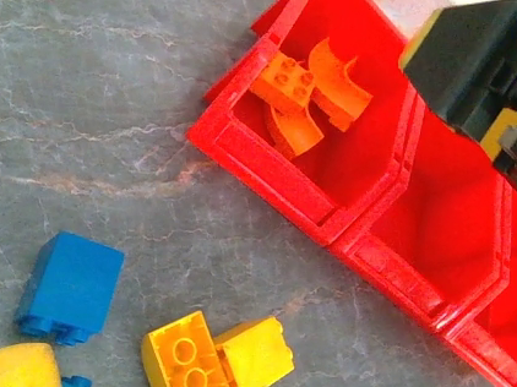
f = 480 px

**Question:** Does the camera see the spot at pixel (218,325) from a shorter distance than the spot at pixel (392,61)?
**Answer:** yes

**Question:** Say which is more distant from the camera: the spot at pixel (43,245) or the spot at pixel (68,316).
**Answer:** That's the spot at pixel (43,245).

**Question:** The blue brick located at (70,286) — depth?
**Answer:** Roughly 8.5 inches from the viewpoint.

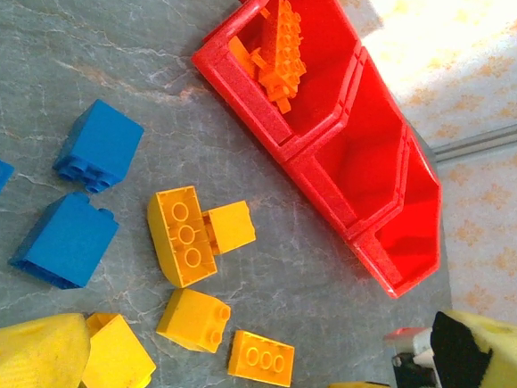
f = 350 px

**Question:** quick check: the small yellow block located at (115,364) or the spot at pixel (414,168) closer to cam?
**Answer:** The closer one is the small yellow block located at (115,364).

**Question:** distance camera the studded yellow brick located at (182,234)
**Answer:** Roughly 9.5 inches from the viewpoint.

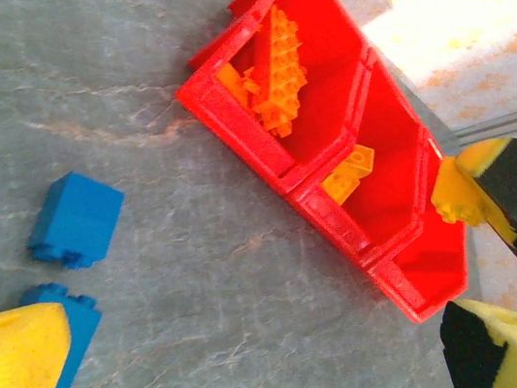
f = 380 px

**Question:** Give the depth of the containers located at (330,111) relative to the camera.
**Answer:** I'd estimate 13.1 inches.

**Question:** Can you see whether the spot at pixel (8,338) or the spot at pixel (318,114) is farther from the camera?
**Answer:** Farther: the spot at pixel (318,114)

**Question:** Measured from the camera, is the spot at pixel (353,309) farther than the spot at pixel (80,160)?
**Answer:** yes

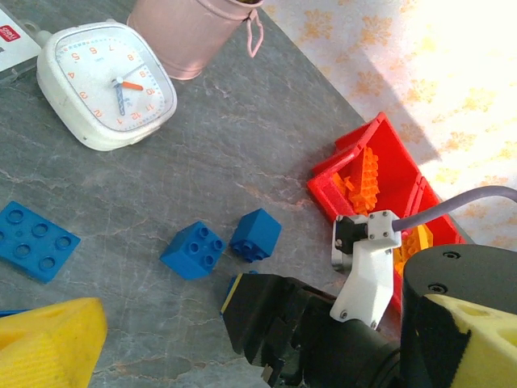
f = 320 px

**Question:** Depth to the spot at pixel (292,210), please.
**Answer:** It's 15.5 inches away.

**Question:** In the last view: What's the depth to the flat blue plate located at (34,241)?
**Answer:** 7.9 inches.

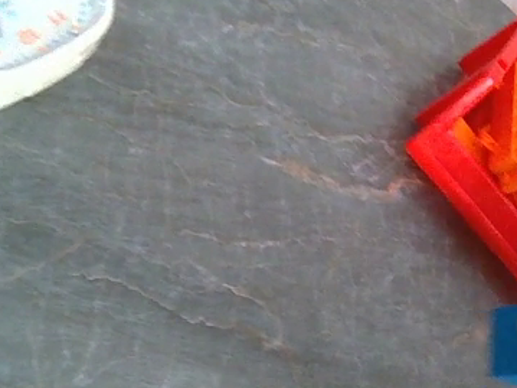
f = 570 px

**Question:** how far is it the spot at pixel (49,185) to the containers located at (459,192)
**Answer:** Approximately 9.2 inches.

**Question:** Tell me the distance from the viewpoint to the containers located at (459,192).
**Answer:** Maybe 13.7 inches.

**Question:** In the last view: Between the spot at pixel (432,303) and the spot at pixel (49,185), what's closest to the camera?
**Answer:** The spot at pixel (49,185), I think.

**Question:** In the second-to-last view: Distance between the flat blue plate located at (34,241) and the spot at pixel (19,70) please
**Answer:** The distance is about 5.3 inches.

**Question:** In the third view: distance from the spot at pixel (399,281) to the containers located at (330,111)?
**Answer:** I get 7.6 inches.

